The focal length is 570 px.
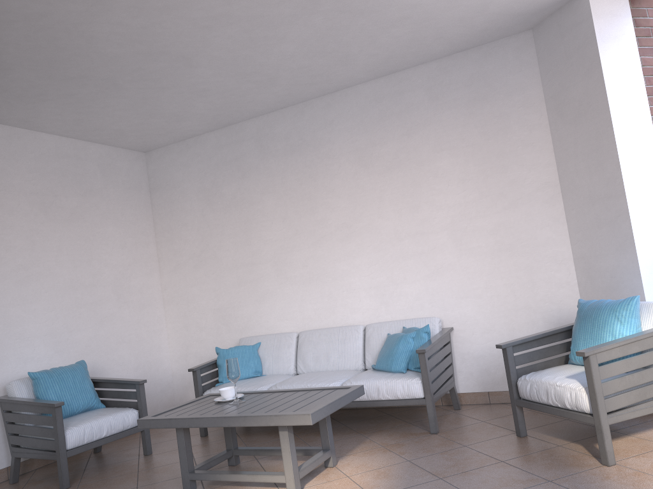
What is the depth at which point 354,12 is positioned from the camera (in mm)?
3753

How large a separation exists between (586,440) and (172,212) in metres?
4.50

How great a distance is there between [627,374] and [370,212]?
2.51 meters

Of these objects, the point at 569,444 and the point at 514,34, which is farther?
the point at 514,34

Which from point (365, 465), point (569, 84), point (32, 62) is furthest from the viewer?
point (569, 84)

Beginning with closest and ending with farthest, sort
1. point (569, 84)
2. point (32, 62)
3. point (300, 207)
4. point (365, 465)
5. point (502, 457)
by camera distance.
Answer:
1. point (502, 457)
2. point (365, 465)
3. point (32, 62)
4. point (569, 84)
5. point (300, 207)

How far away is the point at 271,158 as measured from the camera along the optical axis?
18.2 feet

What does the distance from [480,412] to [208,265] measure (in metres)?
3.05

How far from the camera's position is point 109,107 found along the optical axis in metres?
4.81

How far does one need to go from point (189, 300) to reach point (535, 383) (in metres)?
3.76

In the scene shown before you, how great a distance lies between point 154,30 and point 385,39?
167 cm

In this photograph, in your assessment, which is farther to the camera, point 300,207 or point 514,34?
point 300,207

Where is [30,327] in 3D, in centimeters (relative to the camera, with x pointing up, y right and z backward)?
(-70, -249, -476)

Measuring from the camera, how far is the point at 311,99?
5.34 m

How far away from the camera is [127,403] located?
469 centimetres

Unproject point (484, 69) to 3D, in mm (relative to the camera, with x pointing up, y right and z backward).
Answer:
(1429, 1288, -4615)

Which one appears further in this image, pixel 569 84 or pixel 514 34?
pixel 514 34

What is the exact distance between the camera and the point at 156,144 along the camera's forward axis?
19.8ft

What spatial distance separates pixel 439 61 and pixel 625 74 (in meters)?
1.47

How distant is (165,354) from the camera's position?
6074mm

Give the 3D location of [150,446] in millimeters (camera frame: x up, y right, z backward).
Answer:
(-1624, -1419, -4550)

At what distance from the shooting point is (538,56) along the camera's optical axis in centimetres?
441

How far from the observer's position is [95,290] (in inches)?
213
